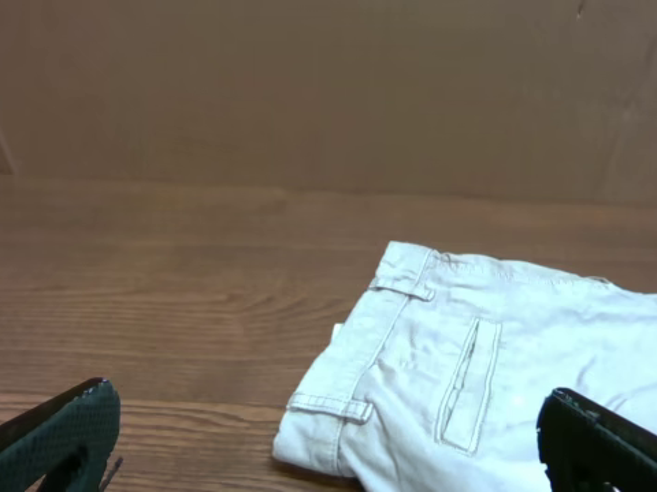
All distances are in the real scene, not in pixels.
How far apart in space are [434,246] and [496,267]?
112 mm

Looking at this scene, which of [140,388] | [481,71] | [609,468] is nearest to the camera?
[609,468]

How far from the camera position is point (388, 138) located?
1.873 ft

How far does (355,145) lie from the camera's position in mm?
576

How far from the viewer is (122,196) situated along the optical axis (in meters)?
0.566

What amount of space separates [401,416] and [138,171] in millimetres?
504

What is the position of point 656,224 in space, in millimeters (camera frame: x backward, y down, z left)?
(-562, -27, -422)

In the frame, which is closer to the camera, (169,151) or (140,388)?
(140,388)

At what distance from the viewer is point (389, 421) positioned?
24.0 centimetres

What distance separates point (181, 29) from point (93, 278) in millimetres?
298

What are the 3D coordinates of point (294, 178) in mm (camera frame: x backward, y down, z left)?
(-602, -91, 45)

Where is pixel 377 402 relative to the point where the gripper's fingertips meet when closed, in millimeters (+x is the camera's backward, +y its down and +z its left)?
(-157, 55, -28)

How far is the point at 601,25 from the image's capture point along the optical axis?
49.7cm

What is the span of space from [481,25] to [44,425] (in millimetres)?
555

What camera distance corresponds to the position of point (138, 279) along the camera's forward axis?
1.352 feet

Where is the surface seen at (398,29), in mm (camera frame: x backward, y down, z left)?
(-503, -246, -80)

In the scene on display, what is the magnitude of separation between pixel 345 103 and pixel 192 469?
1.425ft

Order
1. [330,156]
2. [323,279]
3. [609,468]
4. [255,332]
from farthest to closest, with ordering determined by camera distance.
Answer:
[330,156] > [323,279] > [255,332] > [609,468]

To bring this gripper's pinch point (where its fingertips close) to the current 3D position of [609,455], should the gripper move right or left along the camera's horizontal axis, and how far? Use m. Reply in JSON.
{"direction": "right", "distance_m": 0.047}

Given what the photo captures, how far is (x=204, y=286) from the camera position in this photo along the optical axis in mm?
408

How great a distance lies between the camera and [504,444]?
0.225m

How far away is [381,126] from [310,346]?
32.6cm

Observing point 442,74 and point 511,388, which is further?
point 442,74

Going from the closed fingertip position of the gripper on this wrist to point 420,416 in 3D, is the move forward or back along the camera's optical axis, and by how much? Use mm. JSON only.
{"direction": "forward", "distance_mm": 146}

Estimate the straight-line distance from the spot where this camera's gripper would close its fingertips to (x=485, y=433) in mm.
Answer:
171

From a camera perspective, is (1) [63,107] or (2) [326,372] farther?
(1) [63,107]

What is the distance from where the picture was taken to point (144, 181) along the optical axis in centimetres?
60.9
